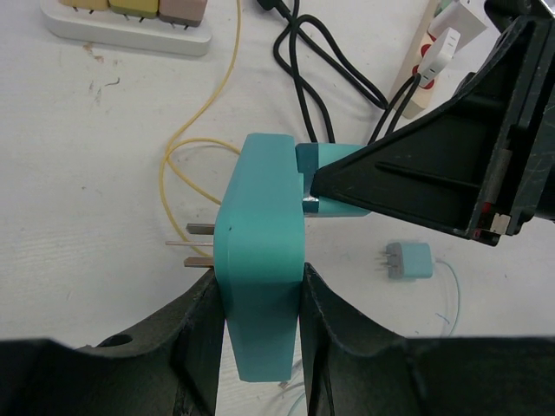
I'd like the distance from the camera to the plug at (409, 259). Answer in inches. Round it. 15in.
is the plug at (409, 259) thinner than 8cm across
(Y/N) Y.
